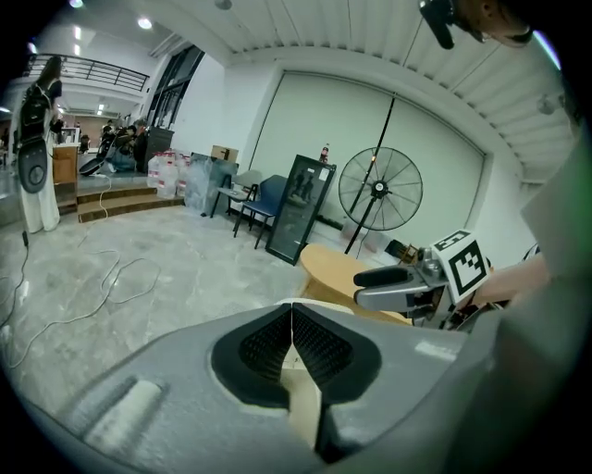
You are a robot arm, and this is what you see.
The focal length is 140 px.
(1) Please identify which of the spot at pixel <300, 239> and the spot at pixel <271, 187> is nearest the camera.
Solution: the spot at pixel <300, 239>
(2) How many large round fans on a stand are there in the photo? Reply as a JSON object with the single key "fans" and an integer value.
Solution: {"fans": 1}
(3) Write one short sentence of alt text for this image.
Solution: A fisheye view past a gripper's dark jaws shows a large room with a marbled floor, chairs, a big fan and people in the background.
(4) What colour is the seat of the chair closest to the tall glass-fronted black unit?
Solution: Dark blue
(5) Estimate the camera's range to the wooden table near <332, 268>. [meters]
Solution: about 0.7 m
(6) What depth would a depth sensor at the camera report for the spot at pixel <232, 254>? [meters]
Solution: about 1.3 m
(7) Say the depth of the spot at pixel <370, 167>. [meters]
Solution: about 1.1 m
